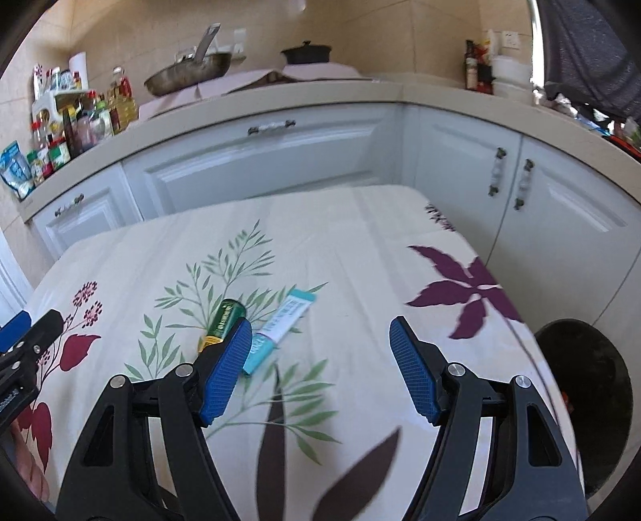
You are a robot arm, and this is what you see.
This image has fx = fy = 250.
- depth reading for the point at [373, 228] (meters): 0.282
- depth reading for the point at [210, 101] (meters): 0.430
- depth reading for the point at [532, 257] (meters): 0.405
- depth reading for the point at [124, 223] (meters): 0.493
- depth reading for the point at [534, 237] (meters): 0.390
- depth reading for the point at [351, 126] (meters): 0.615
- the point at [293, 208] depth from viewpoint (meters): 0.334
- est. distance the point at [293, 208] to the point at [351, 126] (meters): 0.428
